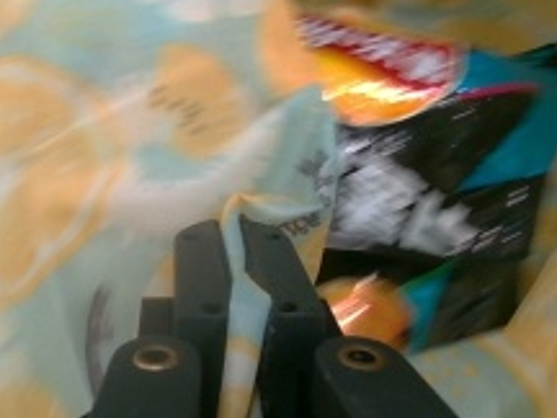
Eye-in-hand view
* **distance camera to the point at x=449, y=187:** 167 millimetres
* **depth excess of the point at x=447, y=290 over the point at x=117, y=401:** 97 millimetres
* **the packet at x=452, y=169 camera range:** 169 millimetres
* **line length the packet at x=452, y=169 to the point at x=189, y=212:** 76 millimetres
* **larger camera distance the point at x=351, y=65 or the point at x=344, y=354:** The point at x=351, y=65
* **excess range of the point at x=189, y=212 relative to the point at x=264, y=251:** 44 millimetres
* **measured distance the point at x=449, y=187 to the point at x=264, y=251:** 86 millimetres
